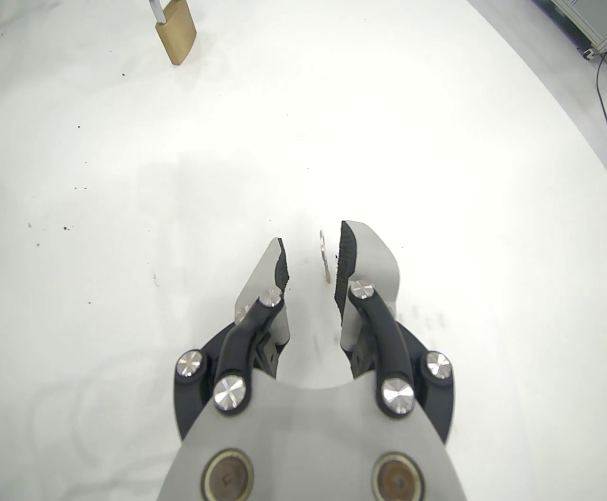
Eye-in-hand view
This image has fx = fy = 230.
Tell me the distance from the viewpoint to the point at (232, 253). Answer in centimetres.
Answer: 15 cm
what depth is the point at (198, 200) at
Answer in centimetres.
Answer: 16 cm
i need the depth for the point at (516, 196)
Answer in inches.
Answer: 7 in
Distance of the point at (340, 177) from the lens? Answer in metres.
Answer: 0.17 m
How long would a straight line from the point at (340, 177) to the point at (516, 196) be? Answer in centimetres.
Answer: 15 cm
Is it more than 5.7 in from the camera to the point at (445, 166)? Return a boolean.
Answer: True
